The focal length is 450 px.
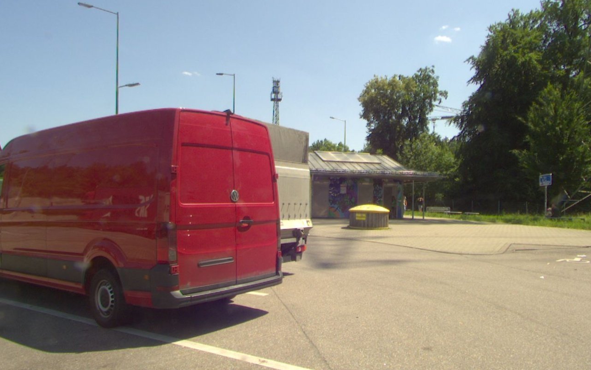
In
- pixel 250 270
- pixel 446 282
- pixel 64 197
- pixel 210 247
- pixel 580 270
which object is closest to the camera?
pixel 210 247

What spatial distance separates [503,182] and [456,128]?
10704 mm

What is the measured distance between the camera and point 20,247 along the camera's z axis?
22.8ft

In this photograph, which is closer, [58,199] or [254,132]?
[254,132]

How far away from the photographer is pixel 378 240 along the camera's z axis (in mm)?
16971

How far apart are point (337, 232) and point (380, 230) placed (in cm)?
192

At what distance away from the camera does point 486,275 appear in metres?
9.04

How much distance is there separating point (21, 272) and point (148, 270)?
3247 millimetres

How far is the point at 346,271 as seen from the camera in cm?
983

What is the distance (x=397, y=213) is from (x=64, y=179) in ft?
85.1

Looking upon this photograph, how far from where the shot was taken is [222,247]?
536 centimetres

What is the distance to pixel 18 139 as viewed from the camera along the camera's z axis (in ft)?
24.6

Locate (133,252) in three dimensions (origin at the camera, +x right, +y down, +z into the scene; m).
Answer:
(-1.81, 0.73, 5.13)

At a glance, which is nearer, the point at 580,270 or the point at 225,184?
the point at 225,184

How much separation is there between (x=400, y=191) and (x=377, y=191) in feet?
5.39

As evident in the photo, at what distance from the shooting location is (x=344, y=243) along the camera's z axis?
15855mm

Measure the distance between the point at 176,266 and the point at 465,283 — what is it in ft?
18.3

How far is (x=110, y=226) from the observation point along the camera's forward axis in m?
5.46

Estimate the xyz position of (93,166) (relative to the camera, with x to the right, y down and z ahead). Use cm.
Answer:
(-257, -23, 587)

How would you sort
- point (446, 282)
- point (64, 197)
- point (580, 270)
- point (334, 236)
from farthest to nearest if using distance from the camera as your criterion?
point (334, 236) → point (580, 270) → point (446, 282) → point (64, 197)

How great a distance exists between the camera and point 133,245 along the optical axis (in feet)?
16.9

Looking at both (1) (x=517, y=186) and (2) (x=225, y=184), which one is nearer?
(2) (x=225, y=184)

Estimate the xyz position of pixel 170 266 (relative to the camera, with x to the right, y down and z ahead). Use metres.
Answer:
(-1.31, 0.83, 4.81)
